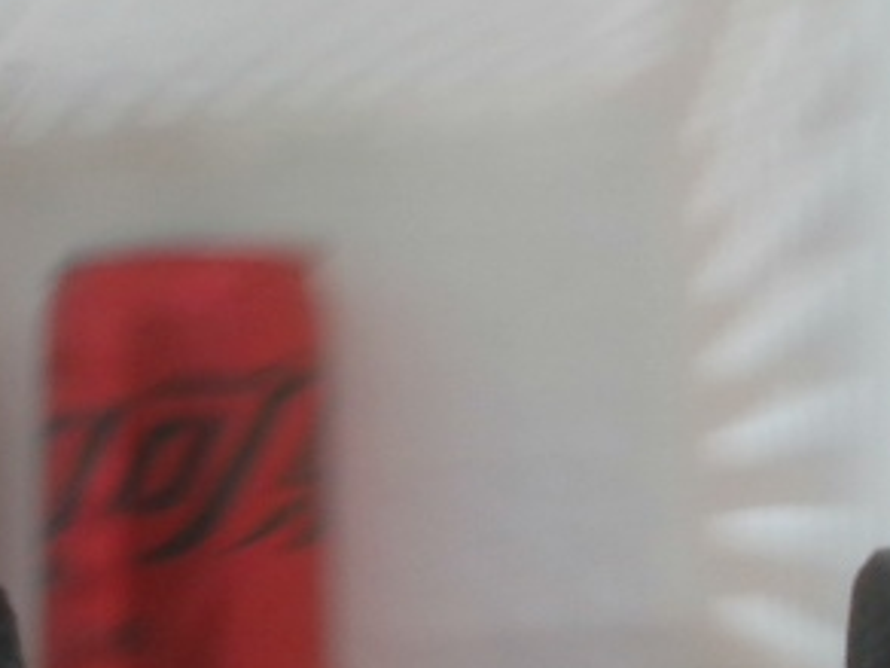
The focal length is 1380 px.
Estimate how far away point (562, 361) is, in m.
0.276
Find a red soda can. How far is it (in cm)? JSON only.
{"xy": [181, 535], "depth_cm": 23.6}
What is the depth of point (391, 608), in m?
0.269
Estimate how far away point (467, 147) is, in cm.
28.5
